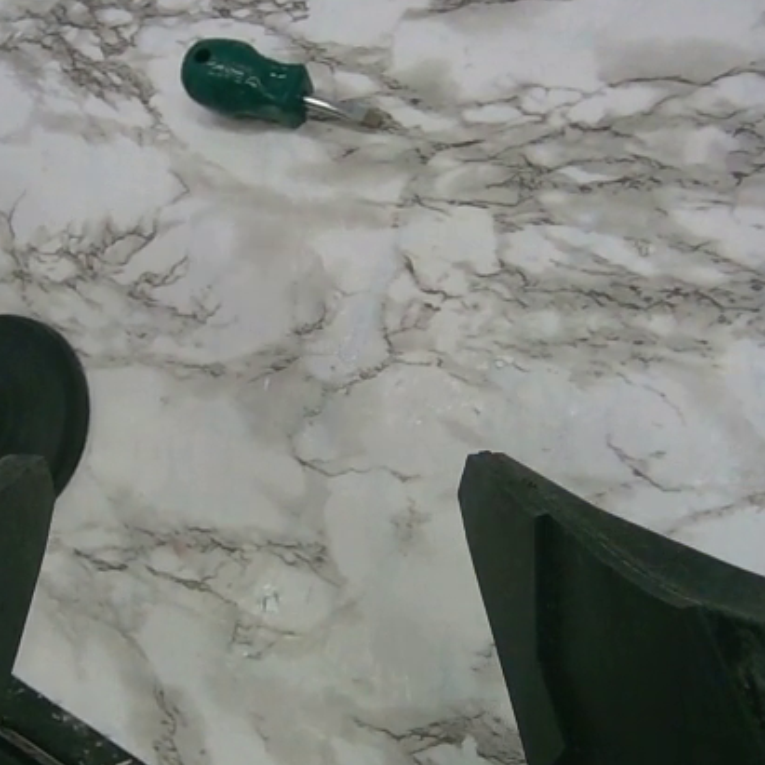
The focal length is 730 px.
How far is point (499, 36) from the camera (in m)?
0.32
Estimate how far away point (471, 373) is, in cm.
29.7
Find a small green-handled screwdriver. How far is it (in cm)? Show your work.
Position in the image: (228, 77)
Edge pixels: (271, 121), (294, 64)
Span in the image = sqrt((294 - 271)**2 + (121 - 64)**2) = 61 px
Physical span ~ 2.7 cm
Depth = focal length * physical span / span in the image = 730 * 2.7 / 61 = 32.3 cm
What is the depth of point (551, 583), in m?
0.10
